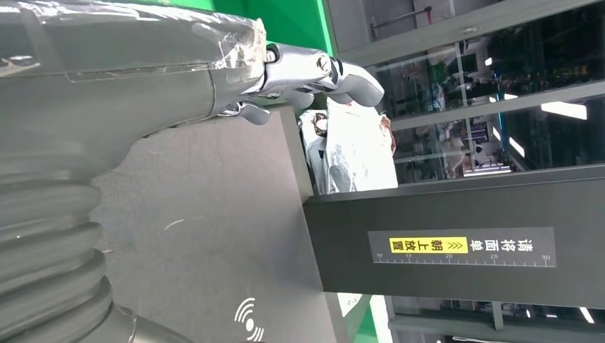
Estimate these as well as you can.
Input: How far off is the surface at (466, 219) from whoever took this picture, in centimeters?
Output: 36.5cm
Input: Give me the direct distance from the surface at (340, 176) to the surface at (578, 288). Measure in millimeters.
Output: 325mm
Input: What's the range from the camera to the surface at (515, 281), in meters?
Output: 0.357m
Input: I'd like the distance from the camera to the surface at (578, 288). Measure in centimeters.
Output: 33.2cm
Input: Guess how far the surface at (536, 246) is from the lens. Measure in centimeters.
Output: 33.9cm
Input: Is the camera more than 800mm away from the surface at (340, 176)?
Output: no
